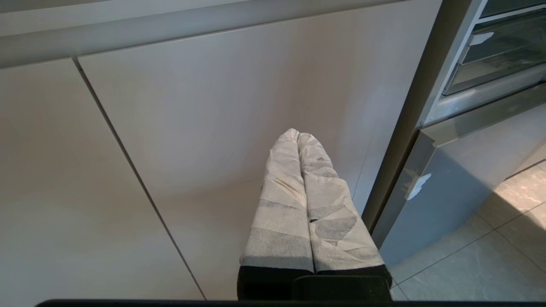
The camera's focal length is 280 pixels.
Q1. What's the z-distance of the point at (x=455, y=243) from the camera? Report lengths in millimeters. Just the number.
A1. 1285

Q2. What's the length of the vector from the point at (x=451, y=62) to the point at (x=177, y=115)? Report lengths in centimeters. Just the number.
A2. 51.4

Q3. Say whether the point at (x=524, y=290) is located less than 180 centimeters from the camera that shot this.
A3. Yes

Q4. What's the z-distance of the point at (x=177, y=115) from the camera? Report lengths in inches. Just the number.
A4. 15.0

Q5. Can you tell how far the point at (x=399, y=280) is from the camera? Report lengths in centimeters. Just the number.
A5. 117.5

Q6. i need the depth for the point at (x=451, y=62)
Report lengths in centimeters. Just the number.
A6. 53.5

